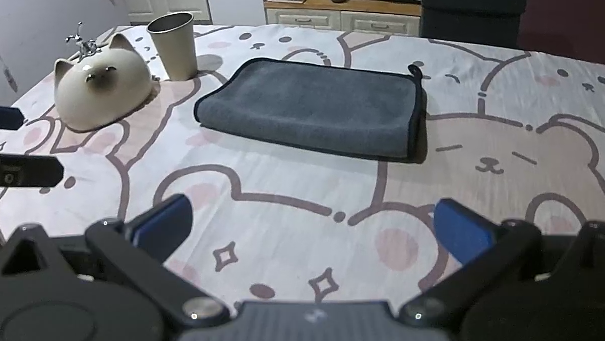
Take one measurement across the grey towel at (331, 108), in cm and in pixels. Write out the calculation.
Real size ≈ 31.1 cm
Edges: (196, 102), (423, 113)
Apparent size = √((423 − 196)² + (113 − 102)²) = 227 px
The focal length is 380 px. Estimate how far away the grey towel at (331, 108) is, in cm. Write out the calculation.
Distance from the camera = focal length × real size ÷ apparent size = 380 × 31.1 ÷ 227 = 52.1 cm
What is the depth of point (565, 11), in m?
1.583
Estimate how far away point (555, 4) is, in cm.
157.8
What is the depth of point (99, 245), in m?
0.074
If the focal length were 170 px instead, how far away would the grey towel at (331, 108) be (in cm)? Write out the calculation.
Distance from the camera = focal length × real size ÷ apparent size = 170 × 31.1 ÷ 227 = 23.3 cm
